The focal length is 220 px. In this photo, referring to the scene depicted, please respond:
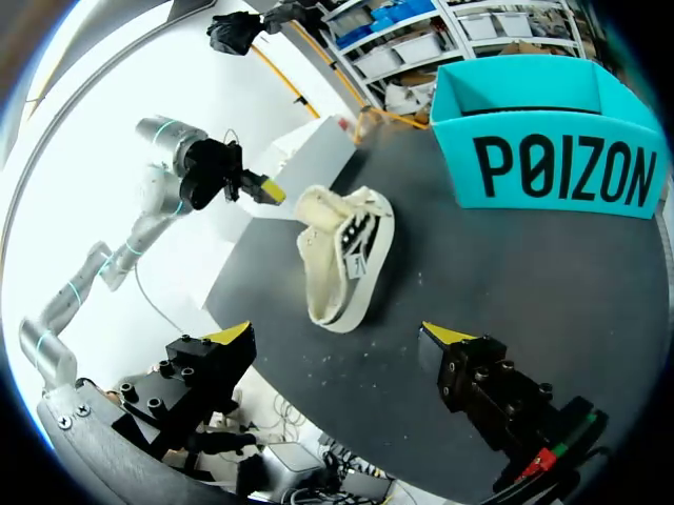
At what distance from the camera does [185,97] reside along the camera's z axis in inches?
44.47

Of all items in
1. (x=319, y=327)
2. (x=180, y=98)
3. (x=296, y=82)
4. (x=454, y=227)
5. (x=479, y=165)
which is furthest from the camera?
(x=296, y=82)

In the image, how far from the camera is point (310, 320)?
0.378 meters

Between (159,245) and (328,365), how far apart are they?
61.06 inches

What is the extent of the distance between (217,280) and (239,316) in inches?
12.15

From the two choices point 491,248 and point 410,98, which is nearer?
point 491,248

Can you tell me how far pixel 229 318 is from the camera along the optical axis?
55.6cm

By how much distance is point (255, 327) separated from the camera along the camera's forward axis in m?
0.460

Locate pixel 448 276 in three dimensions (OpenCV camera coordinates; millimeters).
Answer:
(148, 36, 273)

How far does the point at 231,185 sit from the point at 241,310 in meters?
0.343

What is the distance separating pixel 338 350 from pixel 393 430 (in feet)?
0.485

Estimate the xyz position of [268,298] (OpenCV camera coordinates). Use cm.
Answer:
(-16.2, 11.3, 49.1)

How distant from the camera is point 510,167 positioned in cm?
20.2

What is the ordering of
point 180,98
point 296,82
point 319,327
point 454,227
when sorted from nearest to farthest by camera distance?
point 454,227 → point 319,327 → point 180,98 → point 296,82

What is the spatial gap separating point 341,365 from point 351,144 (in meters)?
0.592

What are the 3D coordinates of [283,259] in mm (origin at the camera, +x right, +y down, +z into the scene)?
(-133, 24, 538)

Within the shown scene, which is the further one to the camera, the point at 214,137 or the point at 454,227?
the point at 214,137

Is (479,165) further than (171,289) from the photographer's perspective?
No

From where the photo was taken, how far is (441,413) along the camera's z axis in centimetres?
18.0

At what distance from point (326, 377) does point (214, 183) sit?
0.344 meters

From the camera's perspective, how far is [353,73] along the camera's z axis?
178.1cm

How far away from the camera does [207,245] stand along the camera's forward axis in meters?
1.470

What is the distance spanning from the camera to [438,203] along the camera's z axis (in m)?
0.348
